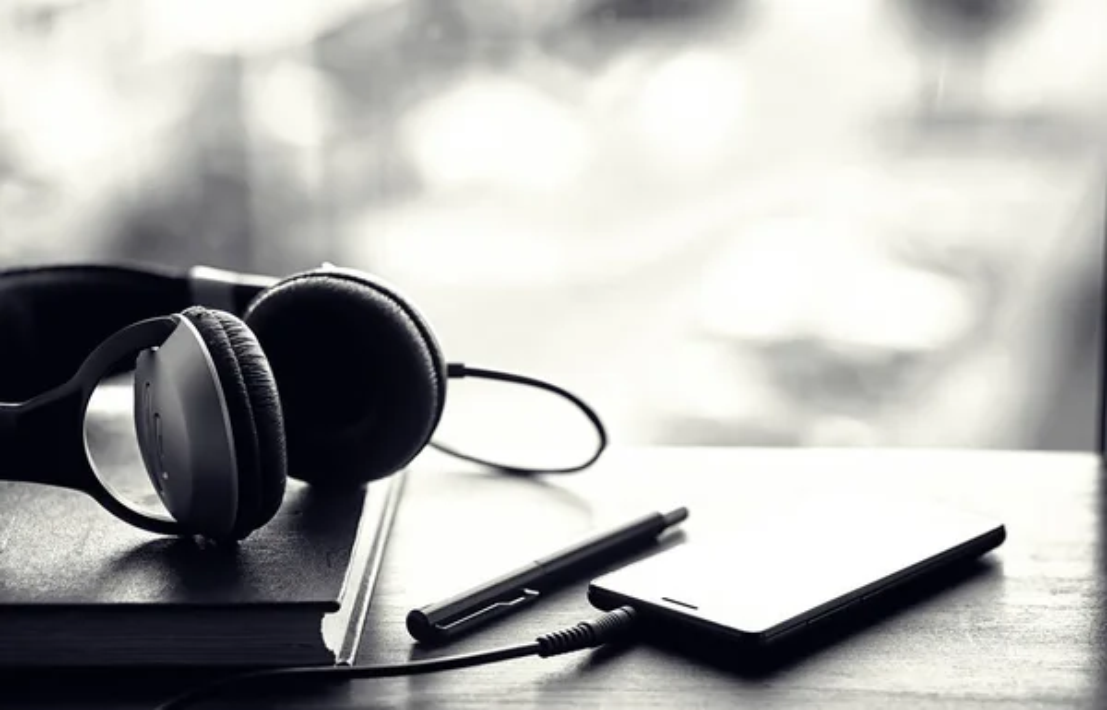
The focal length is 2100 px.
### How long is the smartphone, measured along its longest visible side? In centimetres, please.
13.5

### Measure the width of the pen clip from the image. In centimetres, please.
0.4

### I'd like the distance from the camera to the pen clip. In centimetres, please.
66.3

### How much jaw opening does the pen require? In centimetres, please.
1.1

